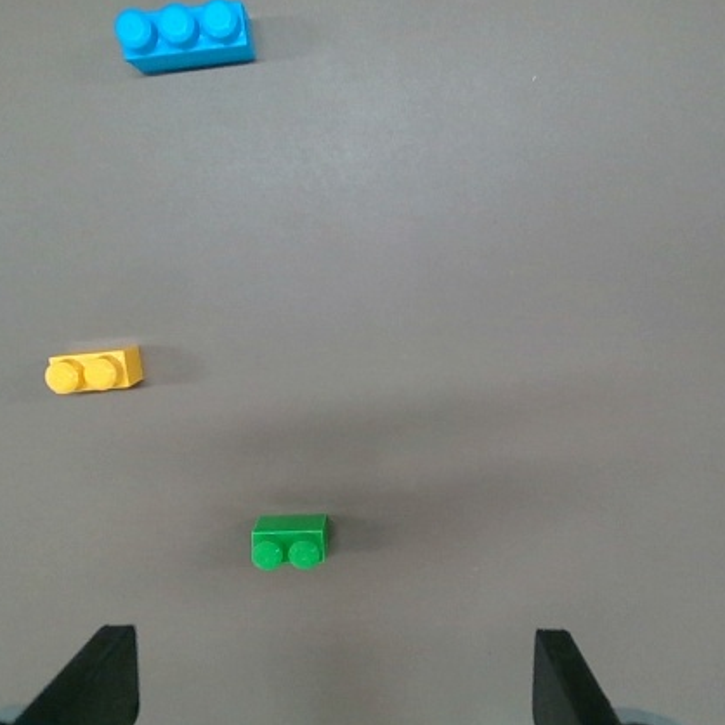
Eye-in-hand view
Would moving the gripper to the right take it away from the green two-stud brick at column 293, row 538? Yep.
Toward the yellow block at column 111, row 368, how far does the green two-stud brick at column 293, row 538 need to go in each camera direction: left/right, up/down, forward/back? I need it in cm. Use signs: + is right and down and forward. (-14.1, -14.4, -3.8)
